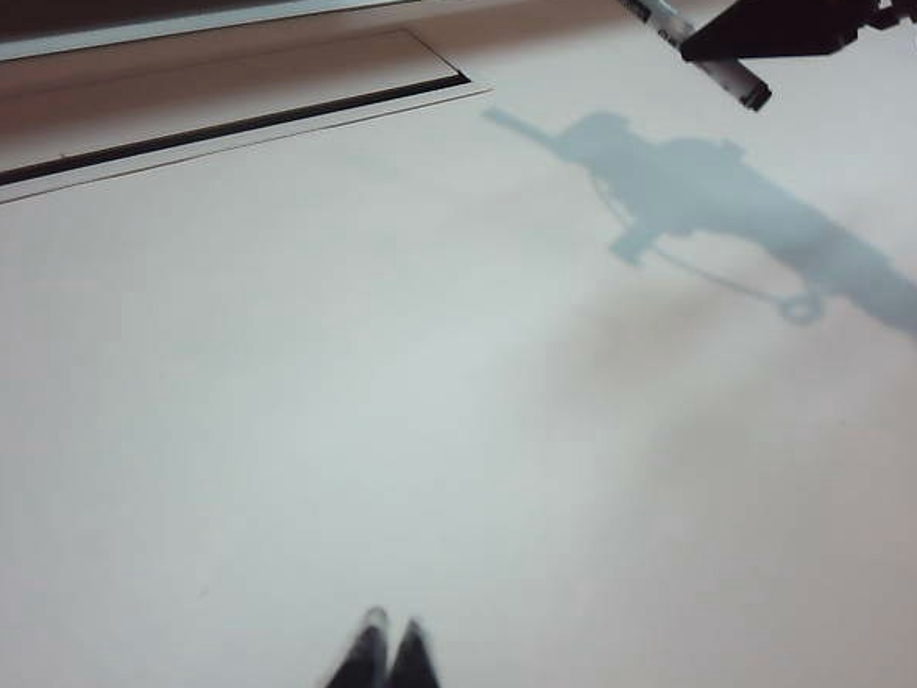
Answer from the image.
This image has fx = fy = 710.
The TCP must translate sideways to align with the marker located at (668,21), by 123 mm right.
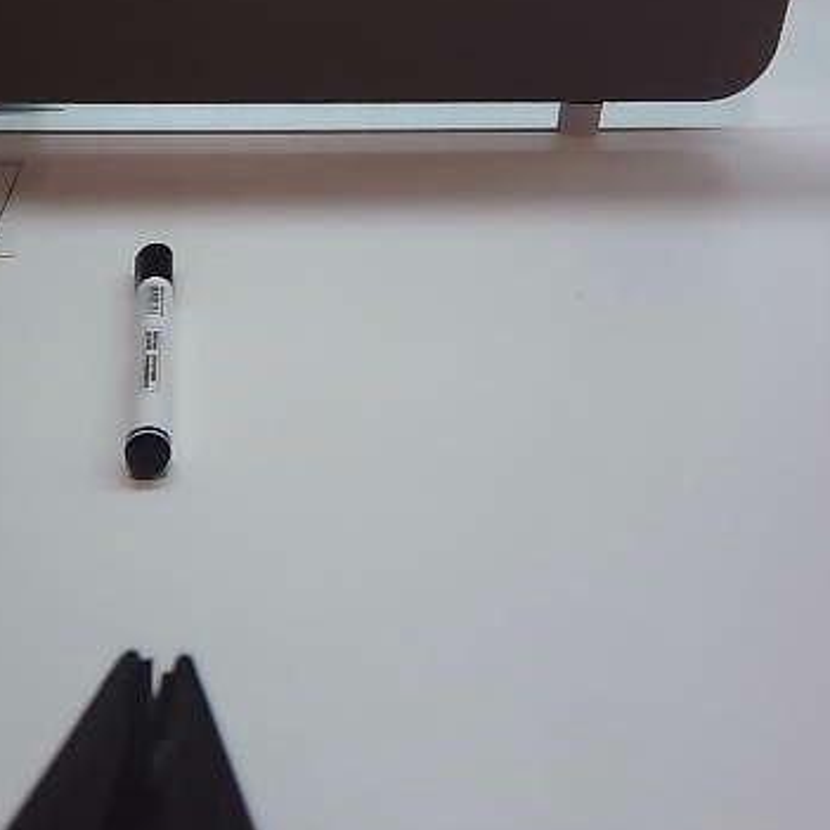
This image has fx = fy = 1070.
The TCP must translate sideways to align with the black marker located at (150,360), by 37 mm left.
